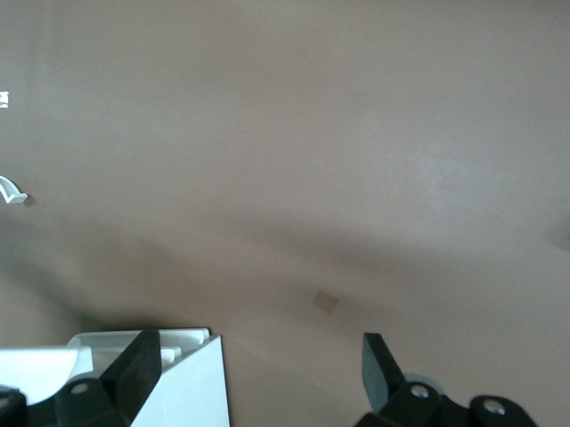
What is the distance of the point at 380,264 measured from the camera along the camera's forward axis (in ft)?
1.434

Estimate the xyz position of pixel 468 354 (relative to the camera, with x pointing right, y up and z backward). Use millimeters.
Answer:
(216, -167, -407)

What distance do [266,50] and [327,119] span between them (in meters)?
0.134

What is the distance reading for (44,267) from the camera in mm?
624

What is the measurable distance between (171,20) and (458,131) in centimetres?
44.6

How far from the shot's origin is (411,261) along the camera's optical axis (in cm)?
42.5

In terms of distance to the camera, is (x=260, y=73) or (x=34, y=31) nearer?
(x=260, y=73)

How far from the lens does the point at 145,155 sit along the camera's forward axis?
54.6cm

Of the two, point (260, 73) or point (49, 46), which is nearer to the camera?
point (260, 73)

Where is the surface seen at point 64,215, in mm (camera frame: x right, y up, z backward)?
(-394, -1, -605)

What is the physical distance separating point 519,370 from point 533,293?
0.091m

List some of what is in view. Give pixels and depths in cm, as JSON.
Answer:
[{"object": "cabinet", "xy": [179, 383], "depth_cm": 40.2}]

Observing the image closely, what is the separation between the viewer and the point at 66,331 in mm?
610

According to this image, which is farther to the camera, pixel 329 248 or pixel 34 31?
pixel 34 31

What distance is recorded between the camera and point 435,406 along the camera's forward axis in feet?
0.324

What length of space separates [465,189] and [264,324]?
0.316 meters

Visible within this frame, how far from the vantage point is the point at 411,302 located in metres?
0.426

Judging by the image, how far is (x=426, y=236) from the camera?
16.50 inches
